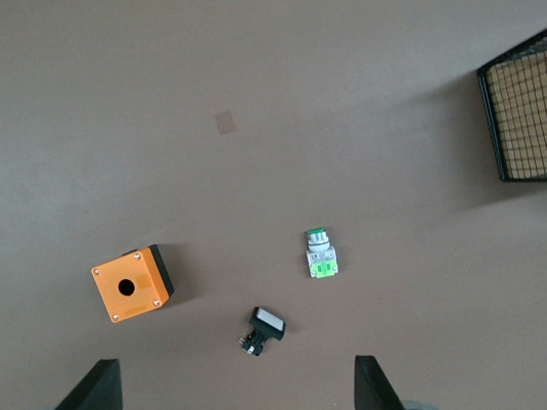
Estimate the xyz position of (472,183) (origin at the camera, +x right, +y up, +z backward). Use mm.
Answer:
(271, 29, -543)

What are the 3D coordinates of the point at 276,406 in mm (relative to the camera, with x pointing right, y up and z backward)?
(5, -294, -567)

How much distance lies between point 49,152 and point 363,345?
519 millimetres

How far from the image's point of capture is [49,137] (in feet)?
1.790

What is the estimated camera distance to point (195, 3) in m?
0.532

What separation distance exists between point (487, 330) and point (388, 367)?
0.148 meters

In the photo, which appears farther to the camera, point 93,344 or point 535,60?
point 93,344

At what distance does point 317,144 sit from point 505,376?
42.5 cm

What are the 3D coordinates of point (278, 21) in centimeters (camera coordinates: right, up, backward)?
(0.7, 24.3, -53.2)

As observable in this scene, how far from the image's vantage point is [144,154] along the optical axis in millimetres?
545

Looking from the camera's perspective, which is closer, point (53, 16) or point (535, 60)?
point (535, 60)

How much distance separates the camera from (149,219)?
55.1 cm

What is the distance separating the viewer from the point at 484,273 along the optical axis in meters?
0.550

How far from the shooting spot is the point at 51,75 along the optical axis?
1.772 feet

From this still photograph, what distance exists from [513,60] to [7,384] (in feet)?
2.739

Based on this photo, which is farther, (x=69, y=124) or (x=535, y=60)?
(x=69, y=124)

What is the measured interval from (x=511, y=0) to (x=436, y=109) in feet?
0.549

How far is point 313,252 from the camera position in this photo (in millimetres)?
526

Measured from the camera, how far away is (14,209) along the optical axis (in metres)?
0.553

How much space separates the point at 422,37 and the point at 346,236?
0.283m

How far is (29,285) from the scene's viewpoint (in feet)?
1.838
